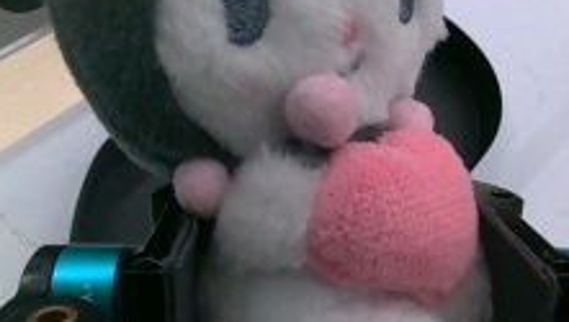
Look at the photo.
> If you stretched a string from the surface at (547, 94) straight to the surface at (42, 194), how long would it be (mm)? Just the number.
347
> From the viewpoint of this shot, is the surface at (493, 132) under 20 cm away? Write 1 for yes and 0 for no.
0
